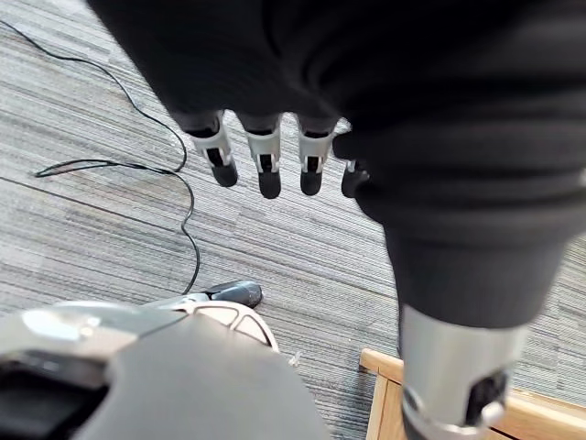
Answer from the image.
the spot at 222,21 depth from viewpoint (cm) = 5.6
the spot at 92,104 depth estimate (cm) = 54.6
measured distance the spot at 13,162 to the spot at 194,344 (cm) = 60.8
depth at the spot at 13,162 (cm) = 49.5
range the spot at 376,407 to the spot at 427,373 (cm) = 53.7
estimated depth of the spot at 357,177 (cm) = 17.5
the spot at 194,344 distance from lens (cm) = 14.5
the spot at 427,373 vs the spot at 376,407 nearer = spot at 427,373
